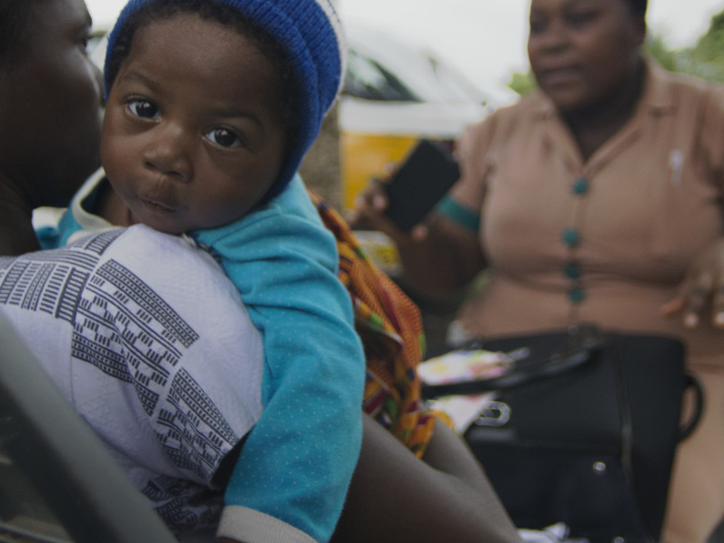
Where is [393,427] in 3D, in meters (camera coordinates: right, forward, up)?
(0.04, 1.09, -0.21)

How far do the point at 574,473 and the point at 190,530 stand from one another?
46.1 inches

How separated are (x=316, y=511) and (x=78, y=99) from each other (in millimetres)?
650

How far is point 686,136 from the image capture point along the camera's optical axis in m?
2.44

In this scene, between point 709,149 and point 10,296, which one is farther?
point 709,149

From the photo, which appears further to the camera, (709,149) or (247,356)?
(709,149)

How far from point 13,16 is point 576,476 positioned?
1490 mm

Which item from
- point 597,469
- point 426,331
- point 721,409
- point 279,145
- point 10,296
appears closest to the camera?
point 10,296

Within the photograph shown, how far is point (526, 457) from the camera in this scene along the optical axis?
1925 mm

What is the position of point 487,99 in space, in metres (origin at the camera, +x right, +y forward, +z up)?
(1.15, 7.30, 1.58)

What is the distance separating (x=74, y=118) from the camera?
42.9 inches

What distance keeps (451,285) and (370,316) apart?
6.42 feet

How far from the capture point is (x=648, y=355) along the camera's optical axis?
6.46 feet

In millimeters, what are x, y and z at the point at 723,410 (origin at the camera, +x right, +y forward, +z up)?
(1034, 2284, -398)

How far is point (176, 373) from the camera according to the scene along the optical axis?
77 centimetres

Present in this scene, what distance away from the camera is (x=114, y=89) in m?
1.01

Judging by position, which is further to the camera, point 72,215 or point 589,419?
point 589,419

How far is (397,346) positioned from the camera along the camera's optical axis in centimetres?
106

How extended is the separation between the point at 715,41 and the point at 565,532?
18.2m

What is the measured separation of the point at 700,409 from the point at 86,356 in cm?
165

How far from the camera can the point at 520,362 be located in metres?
2.07

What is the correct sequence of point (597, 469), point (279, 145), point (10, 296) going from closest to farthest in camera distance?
point (10, 296)
point (279, 145)
point (597, 469)

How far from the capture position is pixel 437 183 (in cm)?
236
